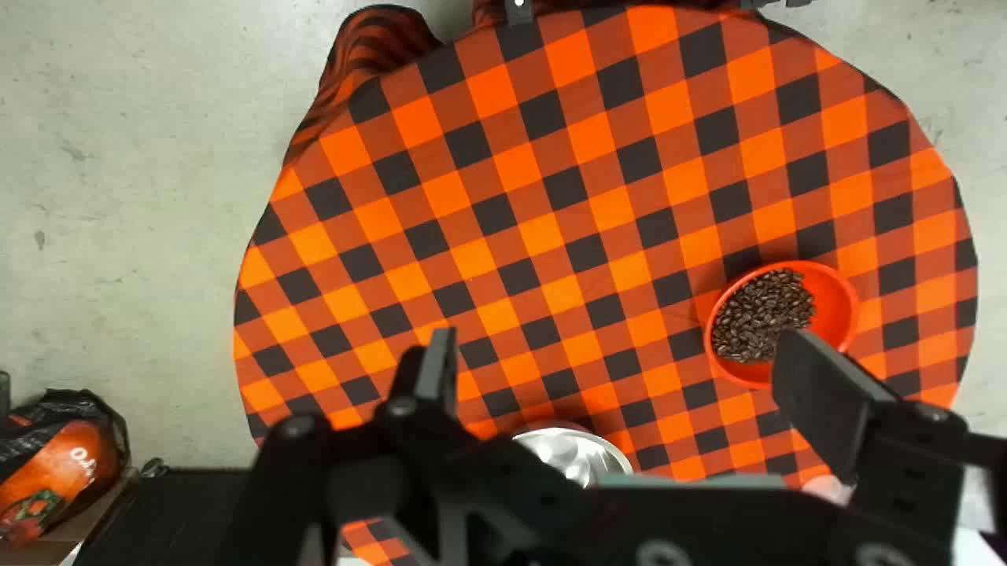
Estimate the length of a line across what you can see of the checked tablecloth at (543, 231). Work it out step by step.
Physical span ≈ 81.0 cm
Edge pixels: (267, 208), (976, 268)
Apparent span = √((976 − 267)² + (268 − 208)²) = 712 px
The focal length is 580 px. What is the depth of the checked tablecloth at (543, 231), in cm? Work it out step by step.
Distance from the camera = focal length × physical span ÷ apparent span = 580 × 81.0 ÷ 712 = 66.0 cm
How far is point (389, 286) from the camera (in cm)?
68.3
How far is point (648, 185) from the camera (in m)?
0.625
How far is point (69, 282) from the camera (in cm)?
149.0
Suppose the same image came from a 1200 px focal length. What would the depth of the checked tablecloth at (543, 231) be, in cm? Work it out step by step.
Distance from the camera = focal length × physical span ÷ apparent span = 1200 × 81.0 ÷ 712 = 136.5 cm
